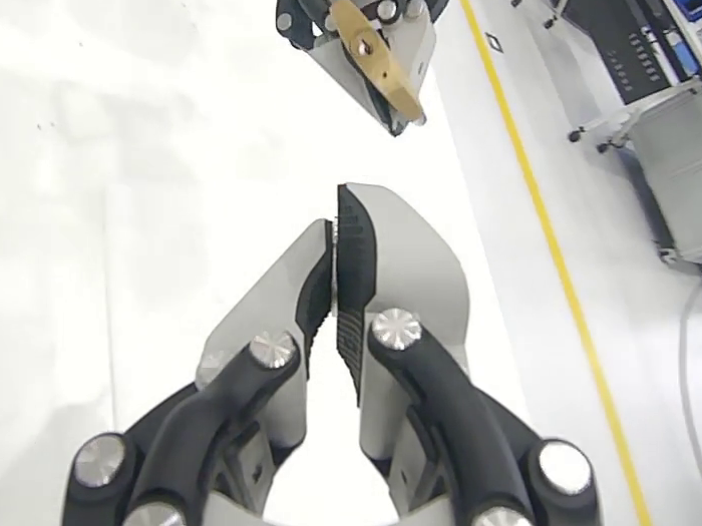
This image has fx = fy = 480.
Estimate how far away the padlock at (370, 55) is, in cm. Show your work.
Real span ≈ 5.6 cm
Edges: (334, 1), (415, 122)
Apparent span = √((415 - 334)² + (122 - 1)²) = 146 px
Depth = focal length · real span / apparent span = 480 · 5.6 / 146 = 18.4 cm
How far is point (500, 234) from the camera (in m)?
1.894
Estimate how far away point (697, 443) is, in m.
2.093
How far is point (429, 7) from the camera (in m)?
0.198
